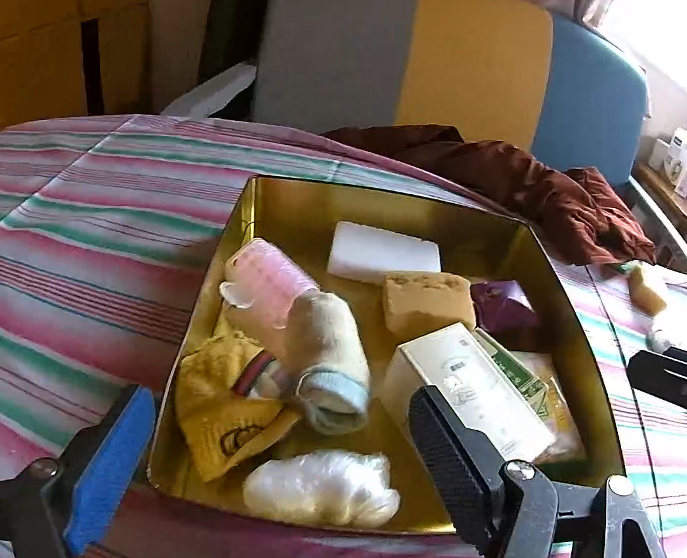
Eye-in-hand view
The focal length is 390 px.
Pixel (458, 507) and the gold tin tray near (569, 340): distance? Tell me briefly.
Just about 25.0 cm.
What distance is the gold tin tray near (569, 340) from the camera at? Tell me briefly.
Close to 27.5 cm.
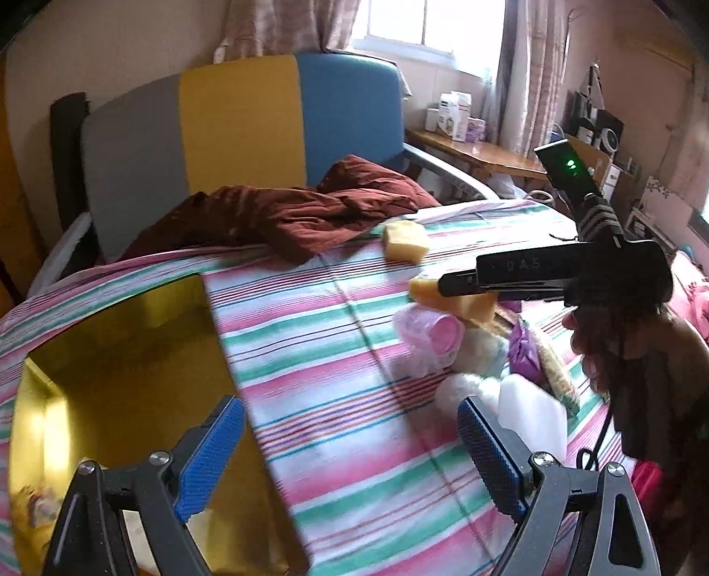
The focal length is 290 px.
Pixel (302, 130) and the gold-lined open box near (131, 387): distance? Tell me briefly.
Just about 85.6 cm.
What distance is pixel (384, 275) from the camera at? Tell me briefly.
Close to 37.1 cm.
